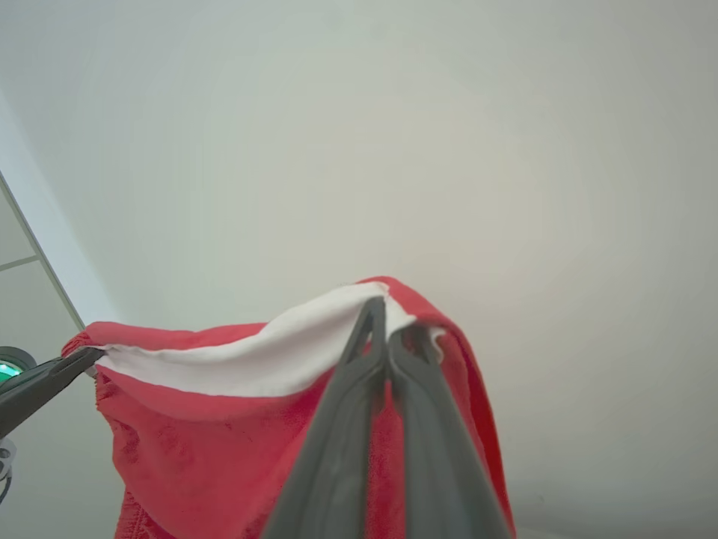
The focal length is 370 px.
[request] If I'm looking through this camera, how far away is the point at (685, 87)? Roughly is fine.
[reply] 26 cm
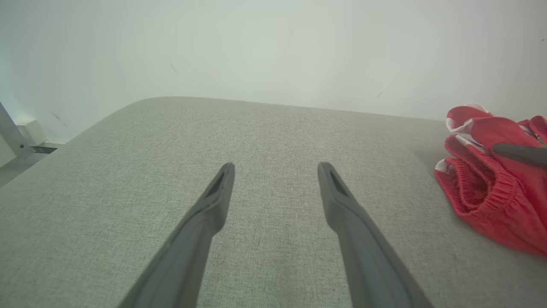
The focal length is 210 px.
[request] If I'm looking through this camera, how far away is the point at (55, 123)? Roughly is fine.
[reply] 66 cm
